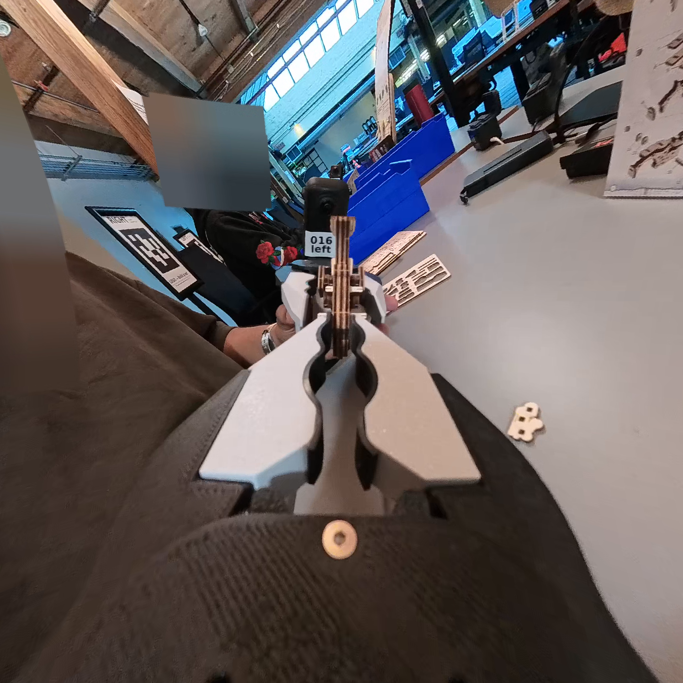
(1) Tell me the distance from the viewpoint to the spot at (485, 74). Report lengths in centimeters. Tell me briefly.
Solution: From the viewpoint of this photo, the spot at (485, 74) is 255.1 cm away.
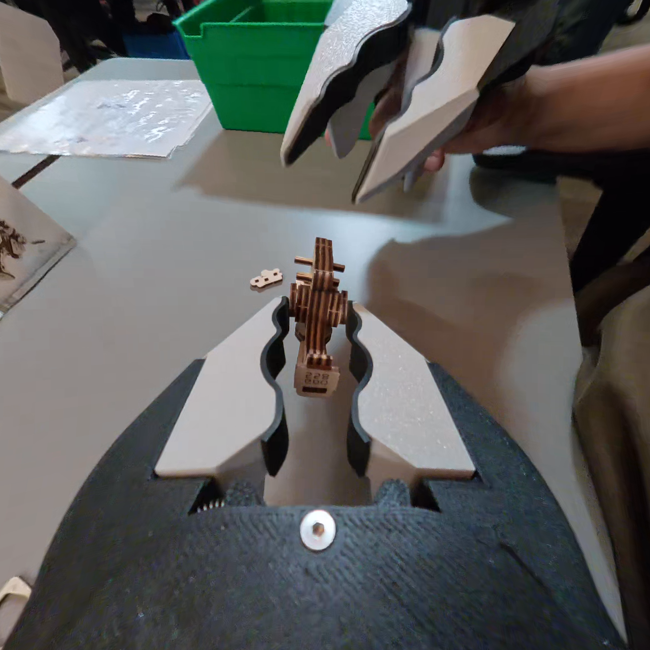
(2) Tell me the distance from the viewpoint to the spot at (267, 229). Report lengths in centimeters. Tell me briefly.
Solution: From the viewpoint of this photo, the spot at (267, 229) is 28.2 cm away.
